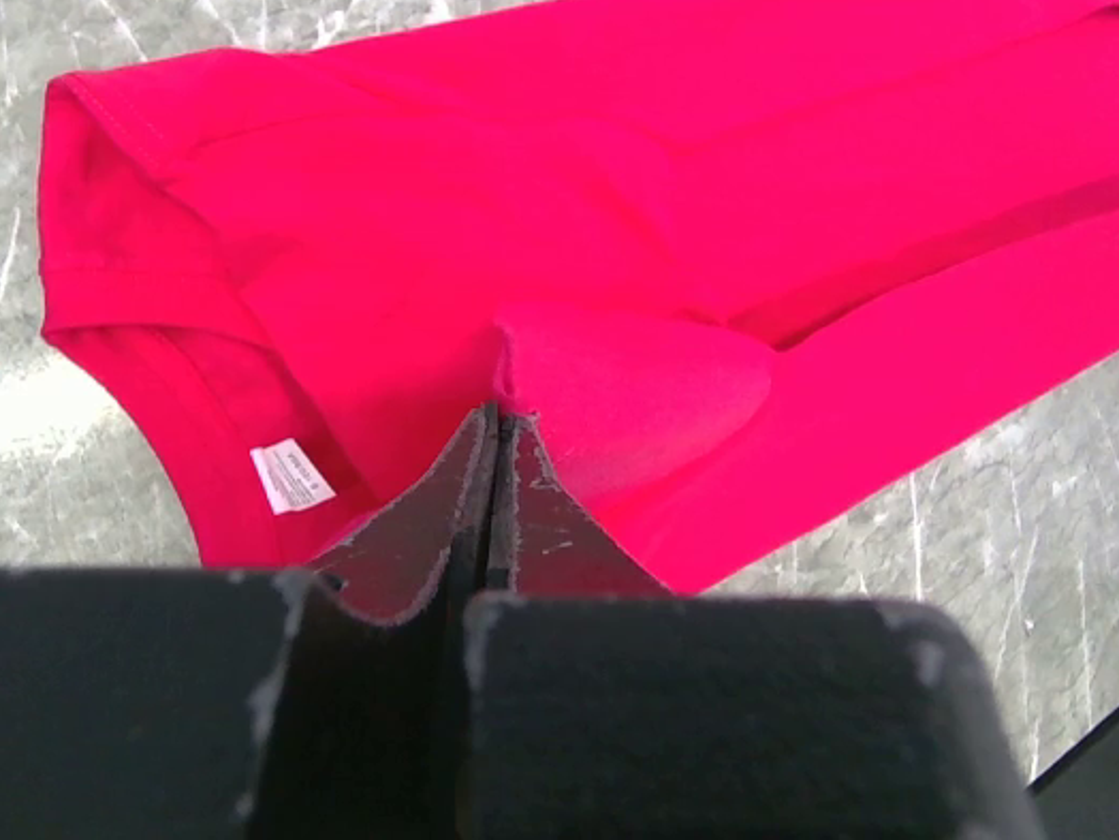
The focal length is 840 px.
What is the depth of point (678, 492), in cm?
35.6
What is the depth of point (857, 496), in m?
0.40
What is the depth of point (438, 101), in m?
0.34
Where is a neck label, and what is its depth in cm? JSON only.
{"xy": [291, 475], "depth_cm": 28.4}
